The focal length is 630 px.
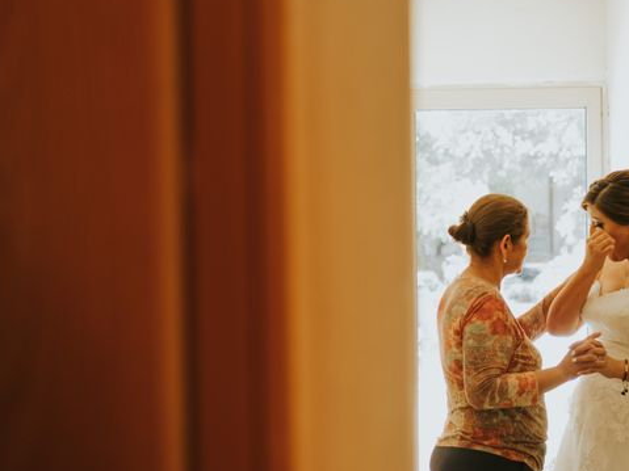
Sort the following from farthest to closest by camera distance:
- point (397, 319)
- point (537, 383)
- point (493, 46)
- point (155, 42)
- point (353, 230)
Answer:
point (493, 46), point (537, 383), point (397, 319), point (353, 230), point (155, 42)

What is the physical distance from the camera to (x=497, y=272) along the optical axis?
5.86ft

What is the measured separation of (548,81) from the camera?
352 cm

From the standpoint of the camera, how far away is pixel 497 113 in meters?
3.59

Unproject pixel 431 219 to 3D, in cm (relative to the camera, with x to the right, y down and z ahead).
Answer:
(67, -9, 362)

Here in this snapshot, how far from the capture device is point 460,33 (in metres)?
3.52

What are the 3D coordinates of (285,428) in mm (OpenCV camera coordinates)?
(-15, 101, 332)

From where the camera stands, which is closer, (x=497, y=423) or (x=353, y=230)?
(x=353, y=230)

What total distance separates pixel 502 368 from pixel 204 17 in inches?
59.5

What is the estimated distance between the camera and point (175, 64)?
1.06 feet

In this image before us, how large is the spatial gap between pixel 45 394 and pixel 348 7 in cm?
32

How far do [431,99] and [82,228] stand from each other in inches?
135

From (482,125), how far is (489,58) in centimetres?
37

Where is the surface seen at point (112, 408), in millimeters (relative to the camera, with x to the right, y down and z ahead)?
(-104, 89, 326)

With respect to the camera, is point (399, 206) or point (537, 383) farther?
point (537, 383)

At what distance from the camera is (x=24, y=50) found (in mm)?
330

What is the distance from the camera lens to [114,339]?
32 centimetres

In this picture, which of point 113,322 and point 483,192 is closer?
point 113,322

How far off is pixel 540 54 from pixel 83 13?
141 inches

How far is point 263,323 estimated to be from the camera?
1.08 ft

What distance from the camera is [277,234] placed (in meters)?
0.33

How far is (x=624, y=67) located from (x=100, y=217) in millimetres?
3493

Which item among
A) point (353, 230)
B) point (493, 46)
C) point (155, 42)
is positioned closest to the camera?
point (155, 42)
